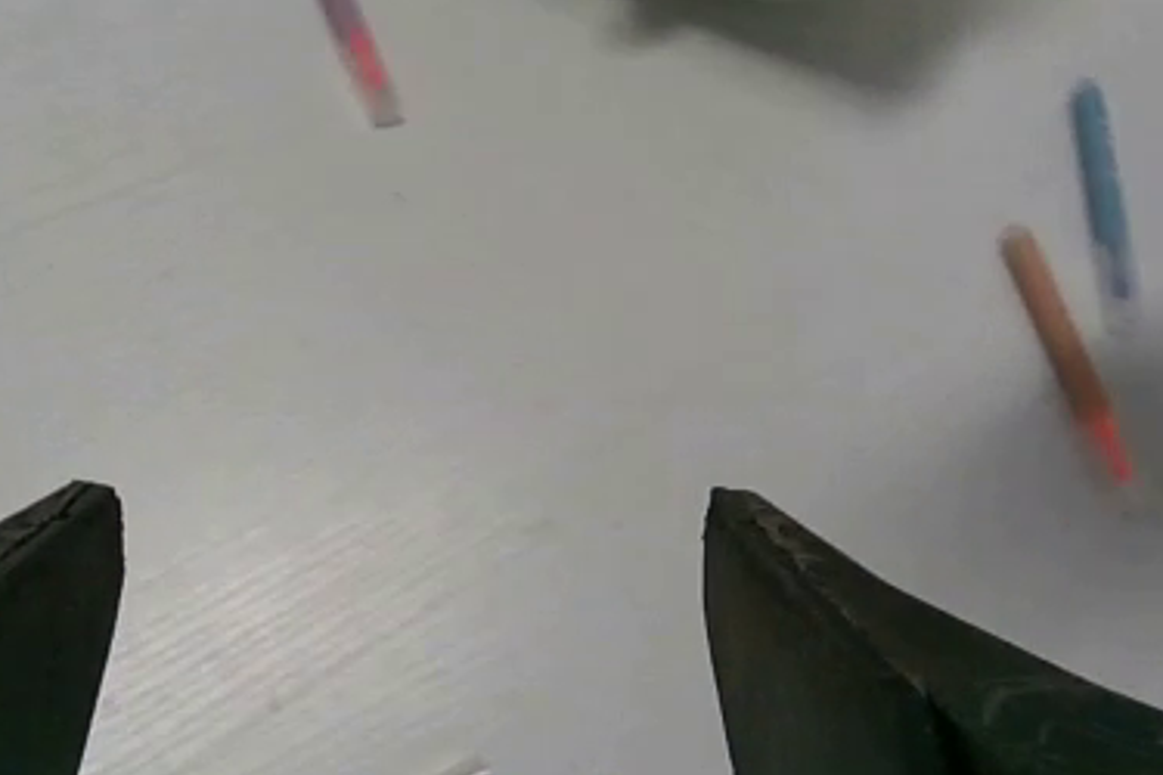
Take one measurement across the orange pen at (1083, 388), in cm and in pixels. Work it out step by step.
Actual size ≈ 10.6 cm
Edges: (1008, 228), (1127, 480)
Size in pixels = √((1127 - 1008)² + (480 - 228)²) = 279 px
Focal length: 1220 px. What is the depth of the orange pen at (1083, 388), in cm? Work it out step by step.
Depth = focal length × actual size / size in pixels = 1220 × 10.6 / 279 = 46.4 cm
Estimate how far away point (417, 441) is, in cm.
41.0
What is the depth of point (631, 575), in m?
0.401
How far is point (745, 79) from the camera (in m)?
0.496
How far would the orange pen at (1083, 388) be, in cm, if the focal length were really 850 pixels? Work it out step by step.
Depth = focal length × actual size / size in pixels = 850 × 10.6 / 279 = 32.3 cm
